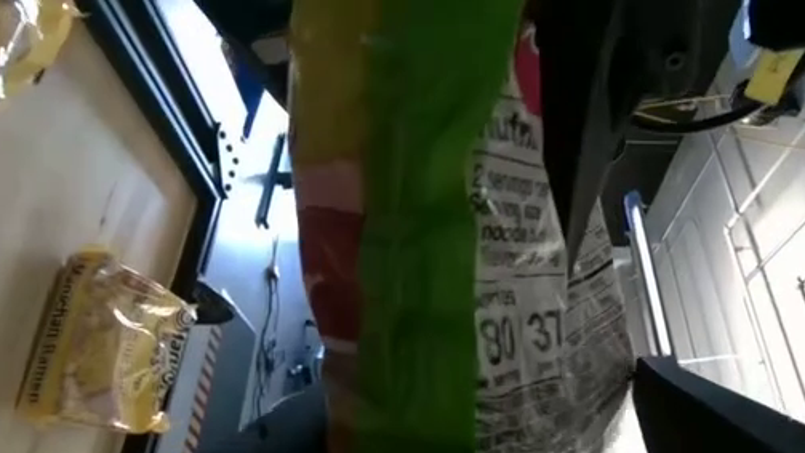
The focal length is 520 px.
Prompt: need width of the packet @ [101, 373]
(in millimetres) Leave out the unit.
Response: 103

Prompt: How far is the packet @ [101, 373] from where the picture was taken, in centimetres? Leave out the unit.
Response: 34.9

